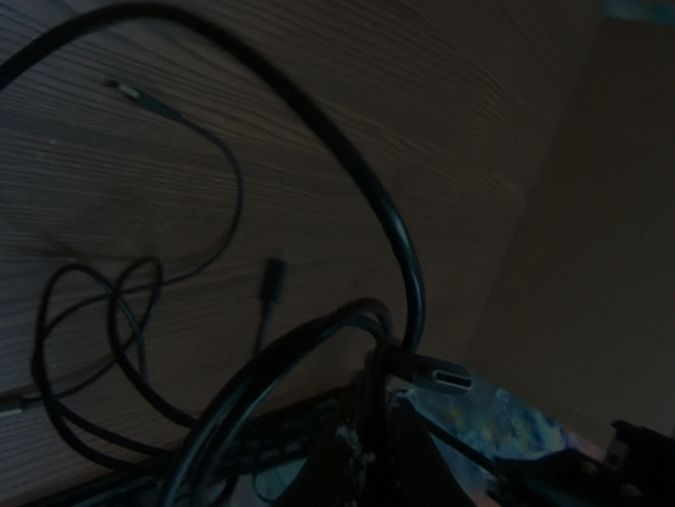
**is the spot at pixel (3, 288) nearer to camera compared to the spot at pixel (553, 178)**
yes

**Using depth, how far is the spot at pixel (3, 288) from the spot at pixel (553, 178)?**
They're about 94.3 centimeters apart.

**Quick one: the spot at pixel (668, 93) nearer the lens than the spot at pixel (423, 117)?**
no

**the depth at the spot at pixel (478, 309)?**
That's 101.7 centimeters.

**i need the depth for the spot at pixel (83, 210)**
Roughly 32.0 centimeters.

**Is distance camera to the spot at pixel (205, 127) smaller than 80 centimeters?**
yes

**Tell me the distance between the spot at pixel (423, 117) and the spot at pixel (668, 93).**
About 59.7 centimeters, straight-line.

